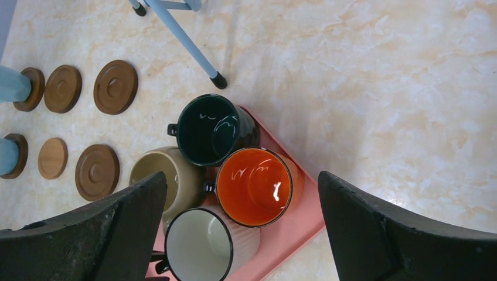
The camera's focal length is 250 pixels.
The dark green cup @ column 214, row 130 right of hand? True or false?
False
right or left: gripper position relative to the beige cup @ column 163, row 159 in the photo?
Right
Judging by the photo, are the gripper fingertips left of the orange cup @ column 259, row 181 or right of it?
Left
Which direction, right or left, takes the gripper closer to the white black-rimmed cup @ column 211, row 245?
Left
